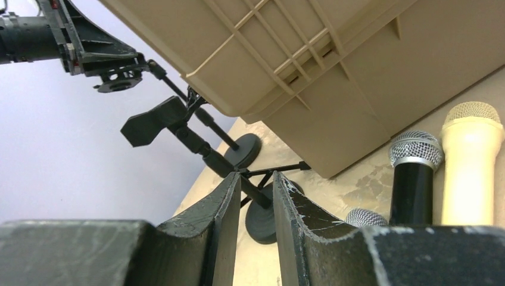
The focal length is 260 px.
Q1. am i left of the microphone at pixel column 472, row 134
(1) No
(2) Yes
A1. 2

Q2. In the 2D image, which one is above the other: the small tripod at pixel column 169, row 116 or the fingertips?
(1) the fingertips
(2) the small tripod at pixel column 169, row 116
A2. 2

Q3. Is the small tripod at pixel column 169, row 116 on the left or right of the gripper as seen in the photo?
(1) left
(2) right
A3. 1

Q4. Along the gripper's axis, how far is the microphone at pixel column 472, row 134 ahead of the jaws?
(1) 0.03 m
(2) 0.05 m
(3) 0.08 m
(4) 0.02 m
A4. 3

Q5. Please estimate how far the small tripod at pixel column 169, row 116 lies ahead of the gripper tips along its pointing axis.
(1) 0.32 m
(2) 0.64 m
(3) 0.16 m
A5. 3

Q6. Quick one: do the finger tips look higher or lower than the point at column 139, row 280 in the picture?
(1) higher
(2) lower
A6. 1

